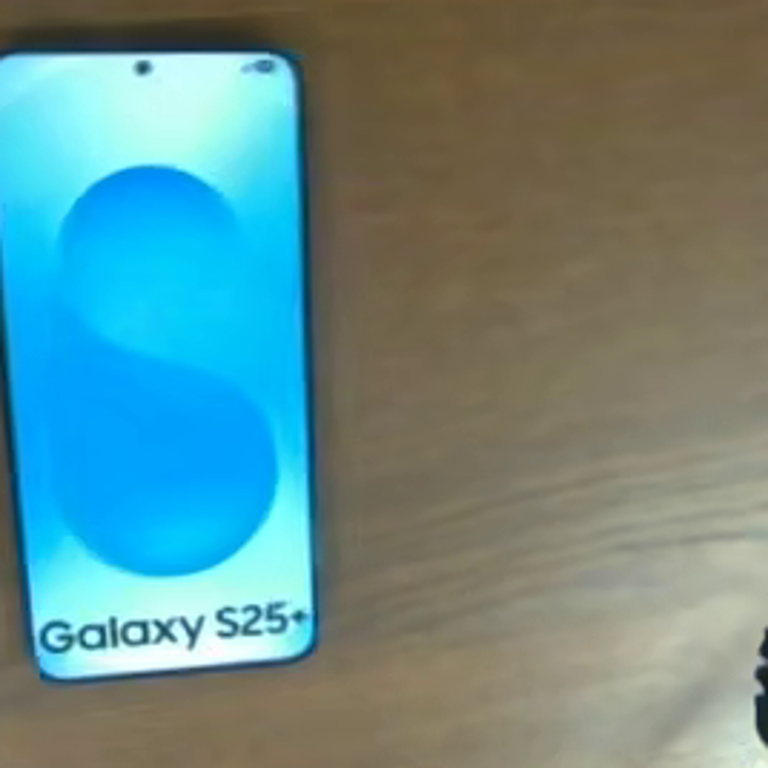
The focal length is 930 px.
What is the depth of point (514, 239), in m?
0.250
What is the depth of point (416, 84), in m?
0.239
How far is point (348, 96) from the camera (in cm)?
23.7
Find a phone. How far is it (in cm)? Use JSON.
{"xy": [141, 141], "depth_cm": 22.2}
